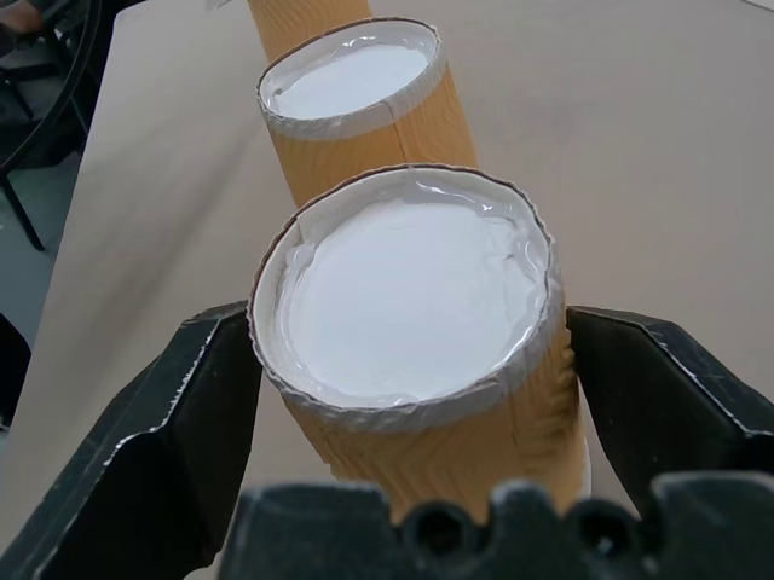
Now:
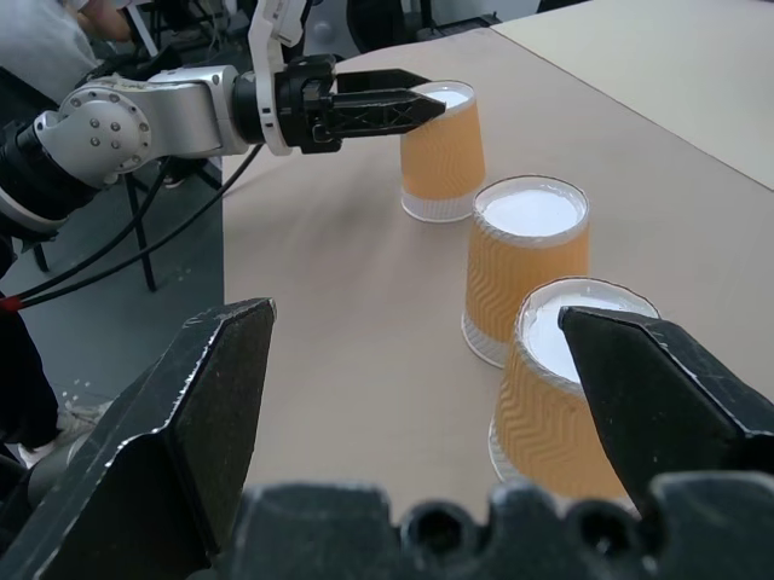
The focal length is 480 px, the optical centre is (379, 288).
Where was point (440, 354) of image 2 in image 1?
hidden
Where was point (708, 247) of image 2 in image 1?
[696, 118]
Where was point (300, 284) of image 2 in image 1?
[139, 241]
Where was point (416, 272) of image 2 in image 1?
[284, 207]
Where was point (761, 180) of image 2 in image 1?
out of view
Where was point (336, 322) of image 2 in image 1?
[169, 288]
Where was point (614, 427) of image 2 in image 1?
on the gripper
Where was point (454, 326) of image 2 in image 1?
hidden
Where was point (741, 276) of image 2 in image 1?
[747, 155]
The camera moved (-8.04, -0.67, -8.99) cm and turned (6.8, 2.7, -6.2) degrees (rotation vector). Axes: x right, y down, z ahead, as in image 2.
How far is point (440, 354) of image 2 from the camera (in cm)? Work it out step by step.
Match in image 1: hidden, so can't triangulate
Estimated depth ≈ 27.2 cm
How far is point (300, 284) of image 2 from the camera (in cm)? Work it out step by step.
Match in image 1: (139, 241)
Lens distortion: small
With the camera's turn undone = (139, 241) rotated by (-6.8, -2.7, 6.2) degrees = (116, 270)
Parallax in x = 116 − 300 = -184 px
Pixels from centre = 116 − 379 = -263 px
Depth = (focal length × move right − pixels from centre × move ahead) / parallax = (480 × (-8.04) − (-263) × (-8.99)) / (-184) = (-3859.2 − 2364.37) / (-184) = -6223.57 / (-184) = 33.8 cm
